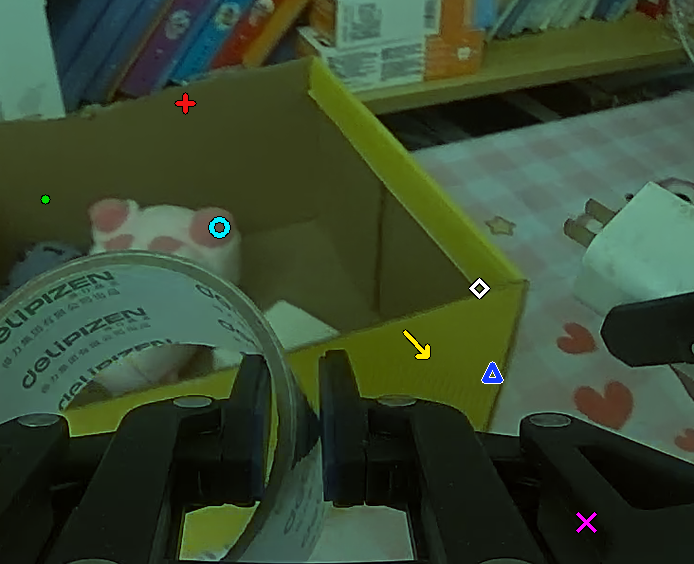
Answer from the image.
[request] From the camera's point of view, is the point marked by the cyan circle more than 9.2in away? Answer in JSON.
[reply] {"value": true}
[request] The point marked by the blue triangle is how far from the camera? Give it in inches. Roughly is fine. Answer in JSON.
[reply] {"value_in": 11}
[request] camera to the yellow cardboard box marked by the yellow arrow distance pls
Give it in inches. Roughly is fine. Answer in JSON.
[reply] {"value_in": 10}
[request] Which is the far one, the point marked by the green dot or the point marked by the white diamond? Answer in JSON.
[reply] {"value": "point marked by the green dot"}
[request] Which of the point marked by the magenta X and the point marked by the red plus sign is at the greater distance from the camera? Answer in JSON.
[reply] {"value": "point marked by the red plus sign"}
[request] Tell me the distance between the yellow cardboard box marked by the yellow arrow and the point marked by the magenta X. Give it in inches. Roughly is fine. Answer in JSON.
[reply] {"value_in": 7}
